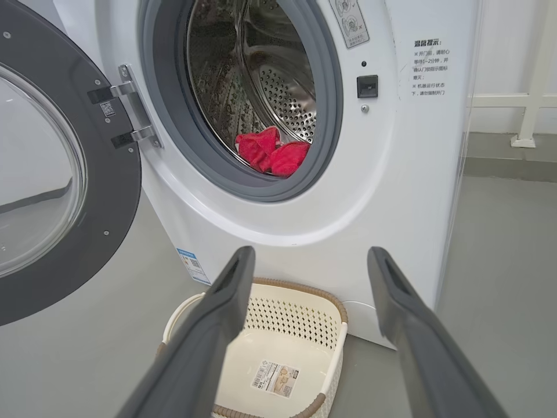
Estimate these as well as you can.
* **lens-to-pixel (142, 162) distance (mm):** 558
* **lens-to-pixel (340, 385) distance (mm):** 461
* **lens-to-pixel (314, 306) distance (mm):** 492
